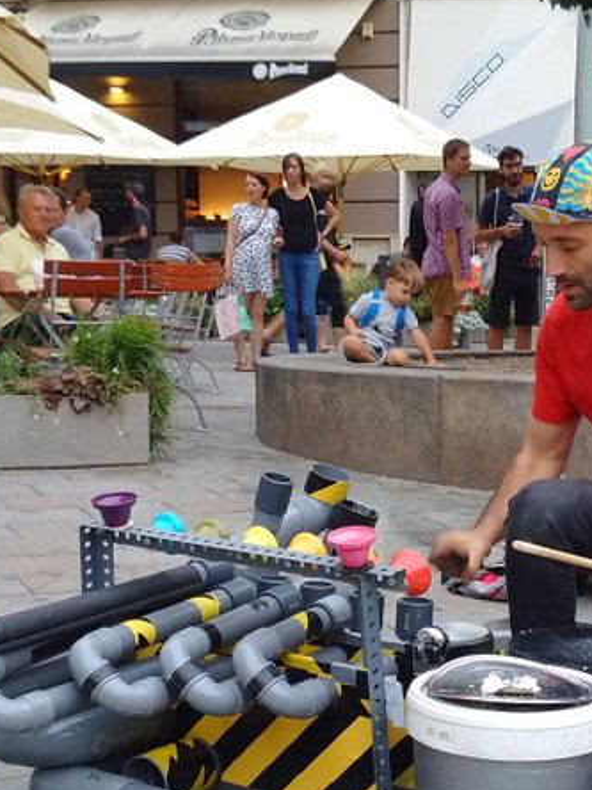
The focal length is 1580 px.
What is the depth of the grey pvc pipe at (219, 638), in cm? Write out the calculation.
Edge pixels: (162, 672), (301, 605)
Actual span ≈ 31.6 cm
Apparent span = sqrt((301 - 162)^2 + (672 - 605)^2) = 154 px
Depth = focal length * actual span / apparent span = 1580 * 31.6 / 154 = 324.2 cm
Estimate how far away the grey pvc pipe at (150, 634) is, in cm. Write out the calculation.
Edge pixels: (67, 666), (253, 597)
Actual span ≈ 40.8 cm
Apparent span = sqrt((253 - 67)^2 + (666 - 597)^2) = 198 px
Depth = focal length * actual span / apparent span = 1580 * 40.8 / 198 = 325.6 cm
